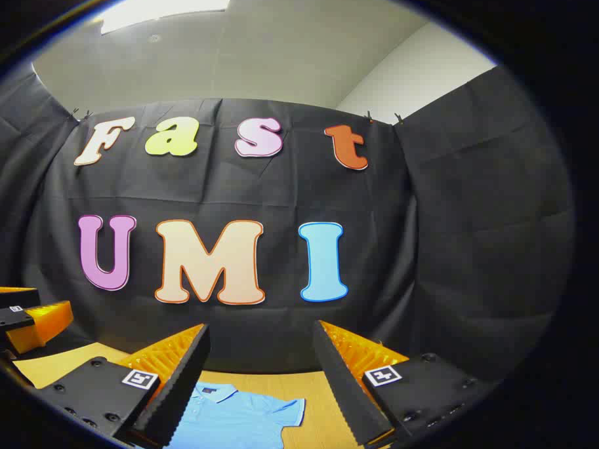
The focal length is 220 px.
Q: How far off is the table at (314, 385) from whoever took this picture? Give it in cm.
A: The depth is 49.9 cm.
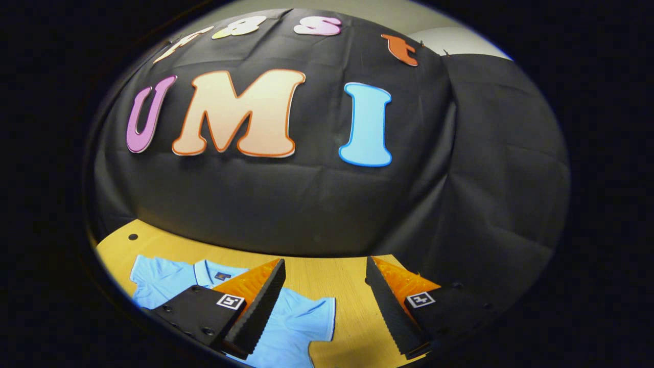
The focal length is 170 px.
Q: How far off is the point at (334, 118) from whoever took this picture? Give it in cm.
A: The depth is 40.7 cm.
